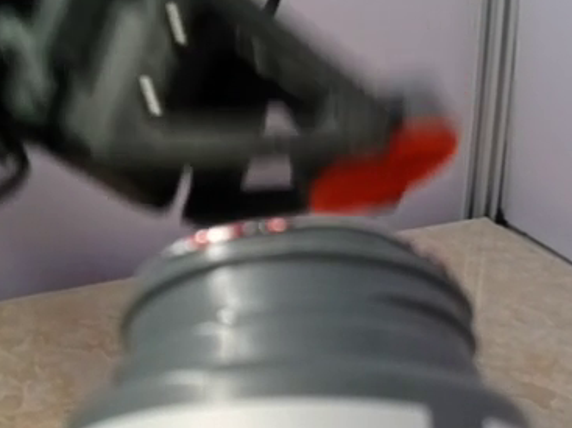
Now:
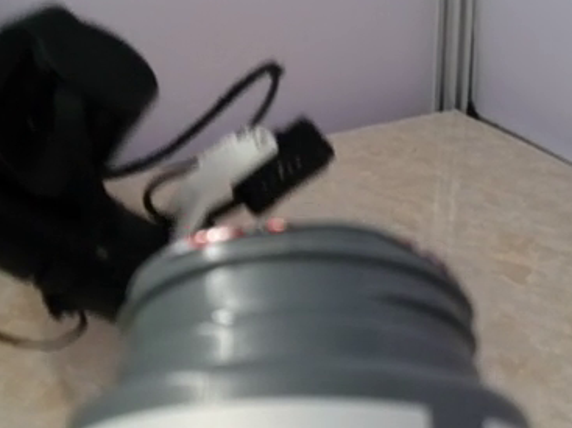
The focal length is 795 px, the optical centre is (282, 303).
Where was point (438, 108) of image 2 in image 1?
[467, 216]
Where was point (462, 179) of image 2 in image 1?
[489, 293]
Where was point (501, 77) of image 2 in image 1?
[531, 186]
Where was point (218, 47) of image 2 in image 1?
hidden
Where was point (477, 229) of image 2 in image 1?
[503, 348]
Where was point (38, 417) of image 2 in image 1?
out of view
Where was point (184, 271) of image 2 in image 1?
moved
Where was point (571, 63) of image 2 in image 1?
out of view
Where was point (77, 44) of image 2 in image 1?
moved
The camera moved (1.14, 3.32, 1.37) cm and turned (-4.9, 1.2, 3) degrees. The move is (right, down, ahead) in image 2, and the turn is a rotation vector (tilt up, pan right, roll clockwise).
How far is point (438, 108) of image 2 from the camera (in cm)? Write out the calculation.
In image 1: (467, 216)
Lens distortion: too large to triangulate
Depth ≈ 97.4 cm
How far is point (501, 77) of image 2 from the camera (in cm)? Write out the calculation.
In image 1: (531, 186)
Lens distortion: too large to triangulate
Depth ≈ 89.2 cm
